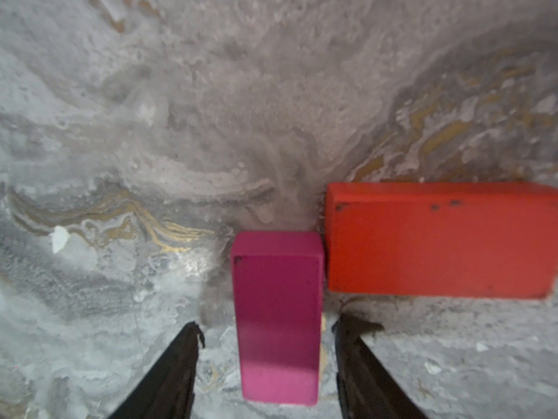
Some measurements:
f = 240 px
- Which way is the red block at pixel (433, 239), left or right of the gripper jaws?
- Right
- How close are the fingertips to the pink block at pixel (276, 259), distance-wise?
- 41 mm
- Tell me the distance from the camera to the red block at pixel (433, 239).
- 65 mm
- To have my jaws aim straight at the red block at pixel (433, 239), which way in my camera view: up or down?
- Up
